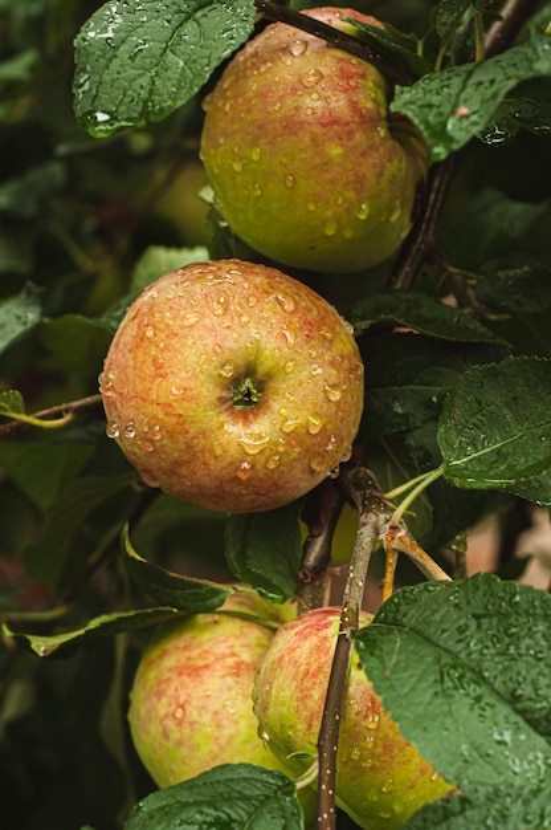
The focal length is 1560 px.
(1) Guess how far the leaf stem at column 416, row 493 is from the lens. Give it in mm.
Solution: 425
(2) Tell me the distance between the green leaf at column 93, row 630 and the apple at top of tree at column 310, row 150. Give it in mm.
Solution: 151
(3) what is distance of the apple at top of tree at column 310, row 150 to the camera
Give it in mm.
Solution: 432
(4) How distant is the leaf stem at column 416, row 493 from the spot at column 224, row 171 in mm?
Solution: 109
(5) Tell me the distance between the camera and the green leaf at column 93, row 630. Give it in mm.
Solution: 452
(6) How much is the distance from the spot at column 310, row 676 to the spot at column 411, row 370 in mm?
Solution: 105
